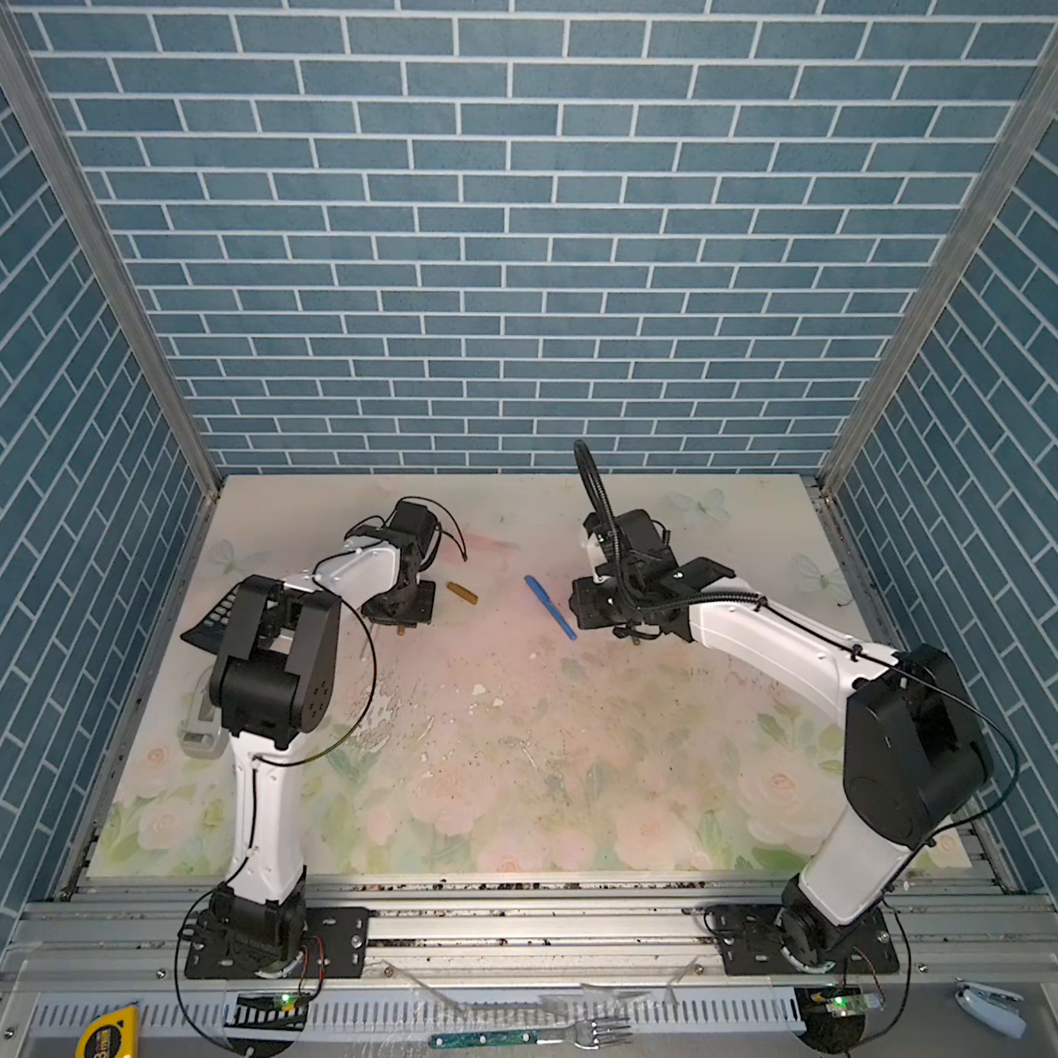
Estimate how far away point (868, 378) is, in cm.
110.5
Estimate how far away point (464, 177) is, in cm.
85.1
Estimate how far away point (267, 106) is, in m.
0.788
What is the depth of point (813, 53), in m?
0.755
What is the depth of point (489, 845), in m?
0.826
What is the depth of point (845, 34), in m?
0.737
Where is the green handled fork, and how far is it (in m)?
(588, 1036), 0.690 m
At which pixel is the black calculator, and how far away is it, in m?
(207, 635), 0.986 m
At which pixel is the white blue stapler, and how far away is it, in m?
(1002, 1012), 0.700 m
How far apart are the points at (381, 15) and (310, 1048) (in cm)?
112.9
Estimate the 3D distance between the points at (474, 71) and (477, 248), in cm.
21.1
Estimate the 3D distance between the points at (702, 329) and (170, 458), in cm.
92.8
